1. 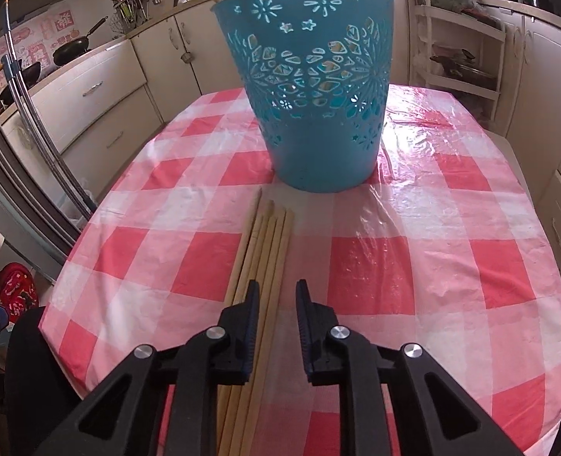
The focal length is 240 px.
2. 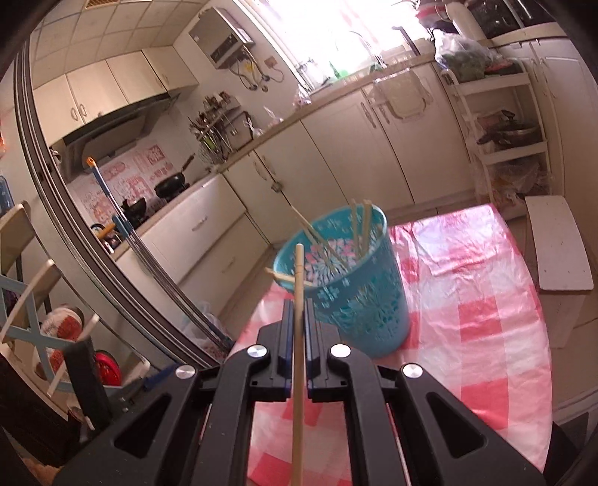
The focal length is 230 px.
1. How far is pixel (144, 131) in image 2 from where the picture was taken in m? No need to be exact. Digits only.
1.45
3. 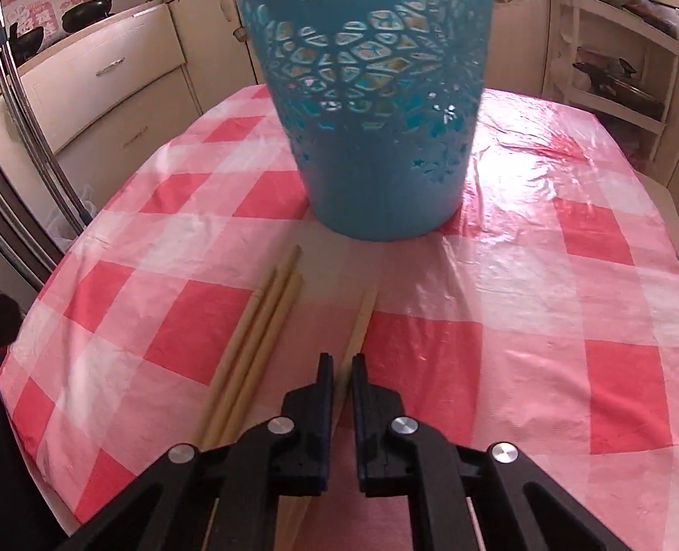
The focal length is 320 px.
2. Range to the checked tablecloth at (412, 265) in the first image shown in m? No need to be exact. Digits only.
0.14
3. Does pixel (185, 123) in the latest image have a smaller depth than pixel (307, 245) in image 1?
no
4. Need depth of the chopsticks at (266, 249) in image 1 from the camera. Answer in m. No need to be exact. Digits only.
0.17
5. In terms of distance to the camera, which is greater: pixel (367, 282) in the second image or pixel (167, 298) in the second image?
pixel (167, 298) in the second image
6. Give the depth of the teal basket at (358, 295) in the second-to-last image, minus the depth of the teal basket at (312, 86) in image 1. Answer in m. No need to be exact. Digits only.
0.07
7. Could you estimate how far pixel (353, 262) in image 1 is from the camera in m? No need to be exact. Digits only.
0.15
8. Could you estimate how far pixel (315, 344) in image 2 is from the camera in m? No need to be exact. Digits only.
0.09
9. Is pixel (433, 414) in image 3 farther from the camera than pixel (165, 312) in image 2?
no
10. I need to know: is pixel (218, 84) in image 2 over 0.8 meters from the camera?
yes
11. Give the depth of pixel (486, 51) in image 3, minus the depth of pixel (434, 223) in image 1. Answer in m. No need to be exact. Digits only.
-0.05
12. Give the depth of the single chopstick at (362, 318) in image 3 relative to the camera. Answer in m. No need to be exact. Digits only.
0.15
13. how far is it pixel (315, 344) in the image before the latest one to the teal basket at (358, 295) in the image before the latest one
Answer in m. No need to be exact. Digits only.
0.12
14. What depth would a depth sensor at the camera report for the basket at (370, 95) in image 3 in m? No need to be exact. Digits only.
0.11
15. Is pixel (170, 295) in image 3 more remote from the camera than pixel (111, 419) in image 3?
yes
